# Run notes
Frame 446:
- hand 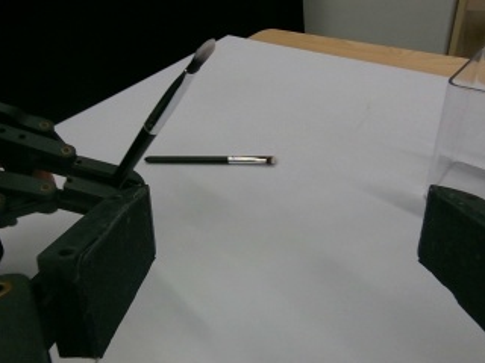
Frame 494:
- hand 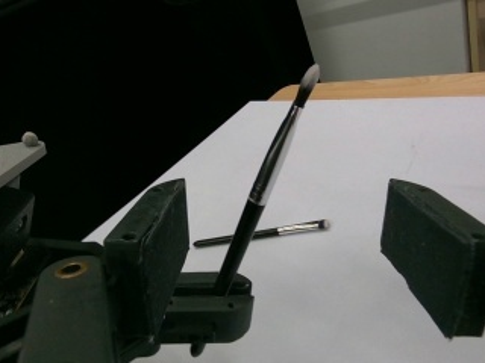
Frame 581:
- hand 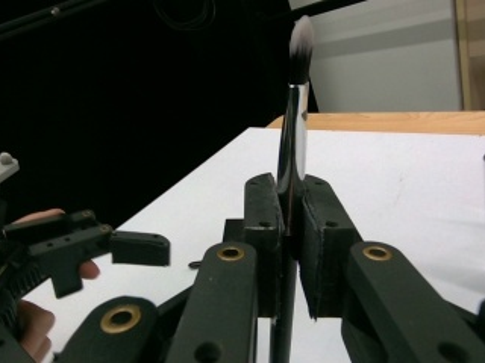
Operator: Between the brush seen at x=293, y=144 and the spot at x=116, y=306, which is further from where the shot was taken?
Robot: brush seen at x=293, y=144
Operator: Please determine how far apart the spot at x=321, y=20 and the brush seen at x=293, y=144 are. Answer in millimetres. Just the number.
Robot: 1643
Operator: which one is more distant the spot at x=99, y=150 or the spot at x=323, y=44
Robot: spot at x=323, y=44
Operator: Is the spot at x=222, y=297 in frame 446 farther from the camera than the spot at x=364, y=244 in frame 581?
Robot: yes
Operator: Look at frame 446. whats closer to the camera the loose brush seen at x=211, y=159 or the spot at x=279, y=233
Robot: spot at x=279, y=233
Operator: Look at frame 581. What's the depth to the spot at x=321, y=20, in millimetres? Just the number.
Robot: 1512
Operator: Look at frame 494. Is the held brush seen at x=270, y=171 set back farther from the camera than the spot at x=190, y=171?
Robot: no
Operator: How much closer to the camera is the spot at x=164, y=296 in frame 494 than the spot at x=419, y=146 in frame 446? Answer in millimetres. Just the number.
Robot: 217
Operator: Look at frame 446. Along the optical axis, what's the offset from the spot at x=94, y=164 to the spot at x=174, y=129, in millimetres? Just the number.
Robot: 215
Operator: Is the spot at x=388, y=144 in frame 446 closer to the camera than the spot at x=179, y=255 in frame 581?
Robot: yes
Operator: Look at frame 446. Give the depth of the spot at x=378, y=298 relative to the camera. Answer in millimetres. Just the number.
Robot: 205
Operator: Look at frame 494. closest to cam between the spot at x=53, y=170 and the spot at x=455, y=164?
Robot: spot at x=455, y=164
